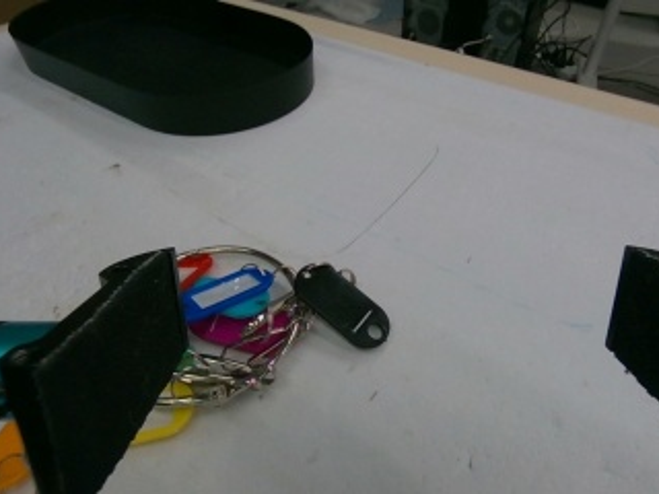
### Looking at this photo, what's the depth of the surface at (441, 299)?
20.8 centimeters.

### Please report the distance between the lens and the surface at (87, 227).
25.3 centimeters.

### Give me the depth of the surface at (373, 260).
22.7 centimeters.

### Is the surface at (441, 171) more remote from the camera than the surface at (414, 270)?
Yes.

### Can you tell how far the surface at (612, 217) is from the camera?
24.3 centimeters.

